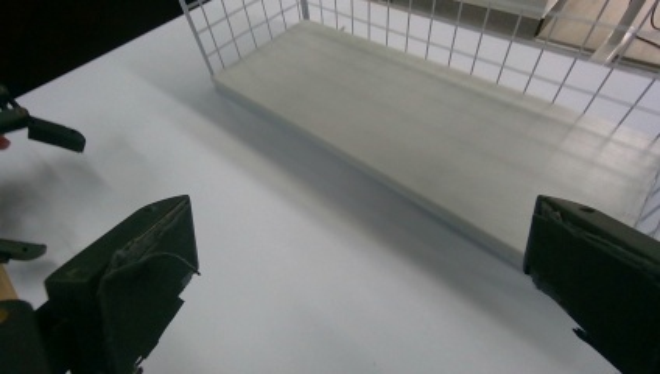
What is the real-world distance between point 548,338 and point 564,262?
16.1 cm

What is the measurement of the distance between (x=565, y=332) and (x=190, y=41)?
1.651 ft

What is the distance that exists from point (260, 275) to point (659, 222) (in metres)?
0.280

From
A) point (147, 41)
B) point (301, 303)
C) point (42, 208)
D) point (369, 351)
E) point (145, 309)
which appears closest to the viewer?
point (145, 309)

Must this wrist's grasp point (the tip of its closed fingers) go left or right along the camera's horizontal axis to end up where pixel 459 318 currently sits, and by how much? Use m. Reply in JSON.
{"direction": "right", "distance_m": 0.073}

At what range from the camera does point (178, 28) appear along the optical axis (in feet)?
1.575

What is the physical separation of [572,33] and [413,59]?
5.187 feet

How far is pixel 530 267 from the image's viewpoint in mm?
87

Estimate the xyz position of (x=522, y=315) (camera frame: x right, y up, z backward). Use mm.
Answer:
(119, -80, -207)

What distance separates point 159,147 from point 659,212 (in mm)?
416

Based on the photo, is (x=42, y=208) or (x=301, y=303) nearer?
(x=301, y=303)

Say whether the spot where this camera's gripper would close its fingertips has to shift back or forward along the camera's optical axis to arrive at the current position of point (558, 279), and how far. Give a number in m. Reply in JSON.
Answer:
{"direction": "back", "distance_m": 0.034}

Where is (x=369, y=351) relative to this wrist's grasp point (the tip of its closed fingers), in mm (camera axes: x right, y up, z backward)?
(16, -93, -92)

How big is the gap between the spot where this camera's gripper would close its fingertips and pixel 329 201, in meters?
0.162

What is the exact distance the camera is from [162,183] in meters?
0.305

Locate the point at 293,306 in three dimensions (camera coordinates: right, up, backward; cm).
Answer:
(-2.4, -8.0, -22.6)

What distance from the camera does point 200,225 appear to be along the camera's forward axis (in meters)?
0.274

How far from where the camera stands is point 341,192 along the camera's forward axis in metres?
0.278

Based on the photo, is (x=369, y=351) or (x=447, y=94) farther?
(x=447, y=94)

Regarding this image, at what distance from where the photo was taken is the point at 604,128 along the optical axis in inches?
10.69

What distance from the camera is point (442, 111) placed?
11.88 inches

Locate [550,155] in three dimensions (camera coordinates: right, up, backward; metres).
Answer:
(0.171, 0.024, -0.260)

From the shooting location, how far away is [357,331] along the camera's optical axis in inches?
8.36

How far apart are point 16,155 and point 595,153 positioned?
1.750 ft

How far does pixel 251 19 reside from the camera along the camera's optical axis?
0.472 m

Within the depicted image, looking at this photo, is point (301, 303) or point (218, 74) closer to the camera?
point (301, 303)

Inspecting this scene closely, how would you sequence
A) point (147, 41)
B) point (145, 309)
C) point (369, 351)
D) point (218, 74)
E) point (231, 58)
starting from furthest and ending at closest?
point (147, 41), point (231, 58), point (218, 74), point (369, 351), point (145, 309)
